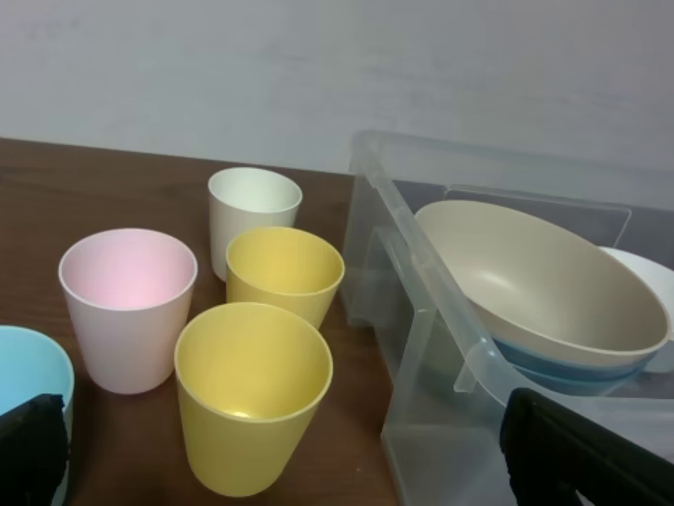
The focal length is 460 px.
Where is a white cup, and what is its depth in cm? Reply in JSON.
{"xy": [254, 196], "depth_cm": 39.0}
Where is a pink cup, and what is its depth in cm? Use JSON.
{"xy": [127, 273], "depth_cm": 29.5}
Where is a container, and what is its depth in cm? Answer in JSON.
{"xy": [642, 211], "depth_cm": 42.2}
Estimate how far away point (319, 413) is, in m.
0.295
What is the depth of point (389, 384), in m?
0.326
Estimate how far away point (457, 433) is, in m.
0.205
